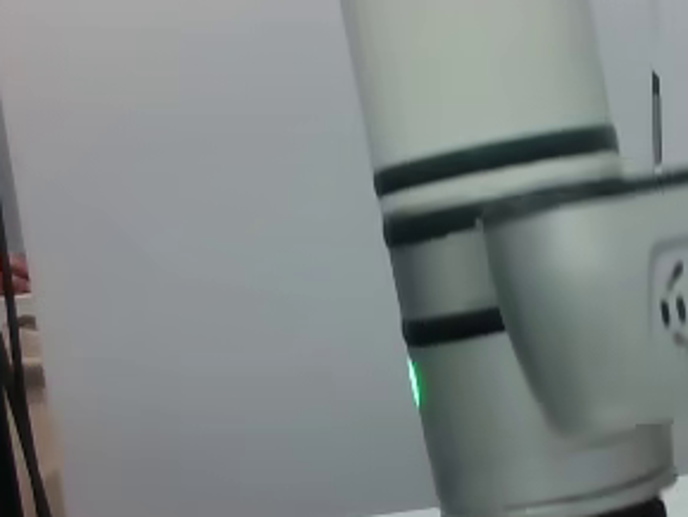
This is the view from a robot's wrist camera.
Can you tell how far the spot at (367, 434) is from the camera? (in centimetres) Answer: Estimated at 91.6 centimetres.
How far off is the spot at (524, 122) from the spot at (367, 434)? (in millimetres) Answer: Around 609 millimetres, point to point.
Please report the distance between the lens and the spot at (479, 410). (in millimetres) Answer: It's about 326 millimetres away.
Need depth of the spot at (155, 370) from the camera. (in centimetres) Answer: Around 90.8 centimetres.
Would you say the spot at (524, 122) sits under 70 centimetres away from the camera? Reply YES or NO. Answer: YES.
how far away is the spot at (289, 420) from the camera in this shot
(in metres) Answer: It's 0.914 metres away.
